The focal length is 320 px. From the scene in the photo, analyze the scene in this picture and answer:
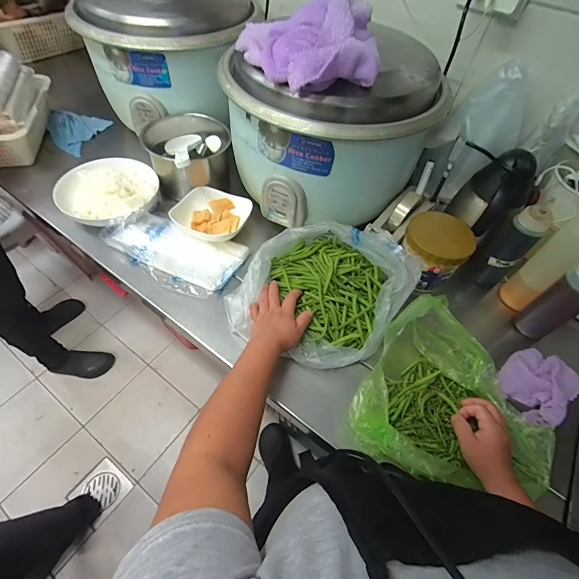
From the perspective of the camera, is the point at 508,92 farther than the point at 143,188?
No

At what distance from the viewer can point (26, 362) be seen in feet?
4.259

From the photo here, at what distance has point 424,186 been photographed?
0.717m

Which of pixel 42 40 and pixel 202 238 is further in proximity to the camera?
pixel 42 40

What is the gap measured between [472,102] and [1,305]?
1405 mm

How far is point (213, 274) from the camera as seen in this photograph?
617 millimetres

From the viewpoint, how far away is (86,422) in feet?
3.935

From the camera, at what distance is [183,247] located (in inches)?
25.32

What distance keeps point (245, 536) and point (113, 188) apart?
69.3 cm

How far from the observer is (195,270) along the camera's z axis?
619 mm

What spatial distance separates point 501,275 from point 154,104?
33.61 inches

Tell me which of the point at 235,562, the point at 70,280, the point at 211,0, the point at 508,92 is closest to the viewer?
the point at 235,562

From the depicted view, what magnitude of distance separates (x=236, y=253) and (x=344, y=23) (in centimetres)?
41.8

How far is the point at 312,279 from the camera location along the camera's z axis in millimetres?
570

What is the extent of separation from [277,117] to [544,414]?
0.635 m

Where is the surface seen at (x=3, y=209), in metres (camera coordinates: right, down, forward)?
(-1.059, -0.298, 1.181)

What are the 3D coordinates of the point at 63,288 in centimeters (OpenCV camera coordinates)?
(-106.1, -0.3, 150.0)

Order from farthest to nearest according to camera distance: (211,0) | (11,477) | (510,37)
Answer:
(11,477)
(211,0)
(510,37)

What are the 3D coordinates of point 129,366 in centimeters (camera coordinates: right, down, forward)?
(-66.6, 32.2, 132.6)

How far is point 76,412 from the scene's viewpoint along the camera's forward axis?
4.011 feet

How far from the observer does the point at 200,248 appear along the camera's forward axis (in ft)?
2.130

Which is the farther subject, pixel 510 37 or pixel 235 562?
pixel 510 37

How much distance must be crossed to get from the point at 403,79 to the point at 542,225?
13.75 inches
